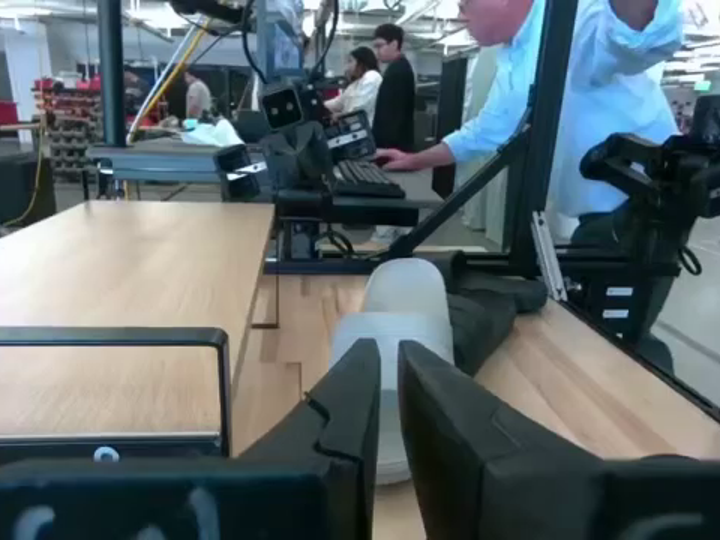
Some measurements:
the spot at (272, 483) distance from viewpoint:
3.4 centimetres.
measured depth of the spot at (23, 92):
355.9 centimetres.
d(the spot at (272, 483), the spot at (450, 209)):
73.4 centimetres.
